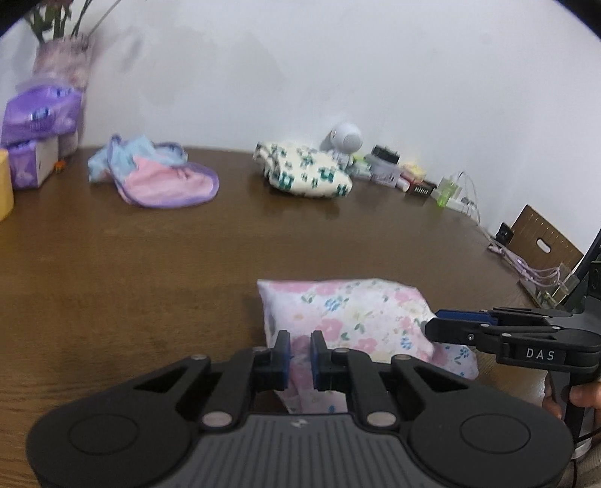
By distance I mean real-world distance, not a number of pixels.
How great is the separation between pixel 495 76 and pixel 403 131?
21.74 inches

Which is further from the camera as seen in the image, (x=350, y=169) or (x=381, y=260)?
(x=350, y=169)

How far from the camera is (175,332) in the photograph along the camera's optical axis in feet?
0.628

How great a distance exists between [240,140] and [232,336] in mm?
536

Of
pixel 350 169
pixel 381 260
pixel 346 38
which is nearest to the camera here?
pixel 381 260

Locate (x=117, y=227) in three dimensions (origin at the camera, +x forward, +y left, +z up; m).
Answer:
(0.259, 0.203, 0.050)

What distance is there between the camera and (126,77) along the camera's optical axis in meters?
0.383

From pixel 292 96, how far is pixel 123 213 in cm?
48.6

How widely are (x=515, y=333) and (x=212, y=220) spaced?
328 millimetres

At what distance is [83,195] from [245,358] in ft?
1.173

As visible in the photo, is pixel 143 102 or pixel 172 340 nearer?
pixel 172 340

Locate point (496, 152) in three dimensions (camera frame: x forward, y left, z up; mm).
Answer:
(961, -899, 549)

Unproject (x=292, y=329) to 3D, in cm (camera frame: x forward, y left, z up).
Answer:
(17.5, 0.5, -3.6)

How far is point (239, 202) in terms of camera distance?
38.2 centimetres

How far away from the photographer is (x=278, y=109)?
57.7 cm

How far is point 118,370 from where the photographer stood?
0.150 m

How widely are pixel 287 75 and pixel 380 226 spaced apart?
1.348ft

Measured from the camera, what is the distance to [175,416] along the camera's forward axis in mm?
57

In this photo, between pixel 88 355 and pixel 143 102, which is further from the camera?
pixel 143 102

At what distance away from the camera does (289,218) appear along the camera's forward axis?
0.389 m

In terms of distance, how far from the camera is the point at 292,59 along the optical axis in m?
0.500

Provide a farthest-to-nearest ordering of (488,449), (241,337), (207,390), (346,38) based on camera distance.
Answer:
(346,38) > (241,337) > (207,390) > (488,449)

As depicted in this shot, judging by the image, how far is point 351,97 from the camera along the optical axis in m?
0.615
